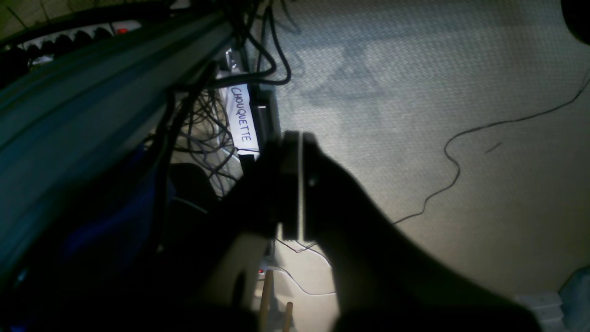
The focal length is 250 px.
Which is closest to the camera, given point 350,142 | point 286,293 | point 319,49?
point 319,49

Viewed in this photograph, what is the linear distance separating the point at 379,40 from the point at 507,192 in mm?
637

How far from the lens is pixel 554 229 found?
2.849 feet

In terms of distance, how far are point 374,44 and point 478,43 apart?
222 mm

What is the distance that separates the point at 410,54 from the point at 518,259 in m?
0.958

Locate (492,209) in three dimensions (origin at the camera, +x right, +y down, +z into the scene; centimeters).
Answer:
(64.1, 14.0, 81.6)

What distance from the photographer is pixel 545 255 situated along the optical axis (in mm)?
951

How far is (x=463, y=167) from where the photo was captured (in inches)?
28.43

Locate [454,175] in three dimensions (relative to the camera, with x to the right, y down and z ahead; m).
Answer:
(0.469, 0.027, 0.740)

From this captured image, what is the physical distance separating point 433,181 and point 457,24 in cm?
42.0

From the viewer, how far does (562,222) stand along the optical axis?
33.33 inches

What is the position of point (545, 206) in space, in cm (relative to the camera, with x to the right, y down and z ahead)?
(81.1, 12.9, 80.5)

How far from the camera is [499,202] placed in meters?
0.797

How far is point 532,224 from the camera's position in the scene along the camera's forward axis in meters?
0.854

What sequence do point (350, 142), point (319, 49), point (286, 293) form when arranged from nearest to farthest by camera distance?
point (319, 49) → point (350, 142) → point (286, 293)

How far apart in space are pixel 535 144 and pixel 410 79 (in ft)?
1.367

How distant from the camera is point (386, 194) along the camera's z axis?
2.583 feet

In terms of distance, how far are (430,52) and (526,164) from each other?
1.537ft

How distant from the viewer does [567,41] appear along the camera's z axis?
53.0cm

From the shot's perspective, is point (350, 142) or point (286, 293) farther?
point (286, 293)

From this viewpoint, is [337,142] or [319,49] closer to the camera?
[319,49]

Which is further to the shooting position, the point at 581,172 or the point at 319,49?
the point at 581,172

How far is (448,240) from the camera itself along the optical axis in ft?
2.974
